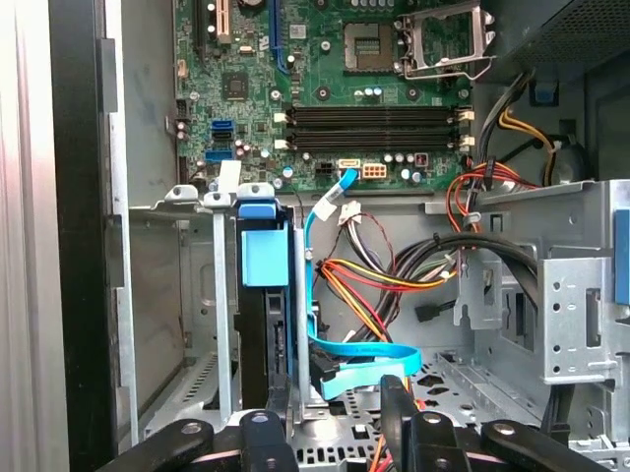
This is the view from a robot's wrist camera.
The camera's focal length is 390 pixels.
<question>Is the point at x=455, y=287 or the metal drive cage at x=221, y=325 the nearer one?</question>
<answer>The metal drive cage at x=221, y=325</answer>
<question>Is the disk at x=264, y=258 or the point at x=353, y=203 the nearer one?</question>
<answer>The disk at x=264, y=258</answer>
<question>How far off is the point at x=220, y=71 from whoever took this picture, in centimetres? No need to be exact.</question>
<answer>About 31 cm</answer>
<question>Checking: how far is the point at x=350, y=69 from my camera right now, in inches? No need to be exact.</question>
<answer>About 12 in</answer>
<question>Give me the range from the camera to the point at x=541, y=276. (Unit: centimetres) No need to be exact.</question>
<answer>About 19 cm</answer>
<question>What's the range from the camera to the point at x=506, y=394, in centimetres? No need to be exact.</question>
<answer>About 27 cm</answer>
